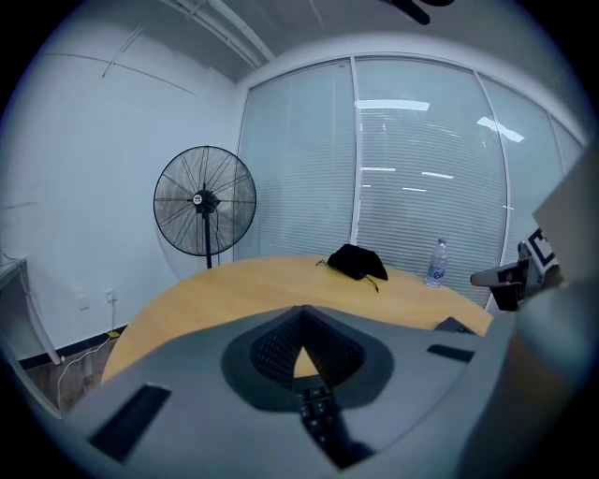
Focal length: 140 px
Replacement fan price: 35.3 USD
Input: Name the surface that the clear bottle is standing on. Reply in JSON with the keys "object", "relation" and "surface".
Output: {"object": "bottle", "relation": "on", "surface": "table"}
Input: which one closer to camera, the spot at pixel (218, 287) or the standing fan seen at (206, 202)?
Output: Weighing the spot at pixel (218, 287) against the standing fan seen at (206, 202) for camera distance, the nearer is the spot at pixel (218, 287).
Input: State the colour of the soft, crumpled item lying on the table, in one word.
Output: black
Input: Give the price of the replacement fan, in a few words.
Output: 35.3 USD
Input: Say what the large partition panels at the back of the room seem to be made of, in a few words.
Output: glass with metal frames
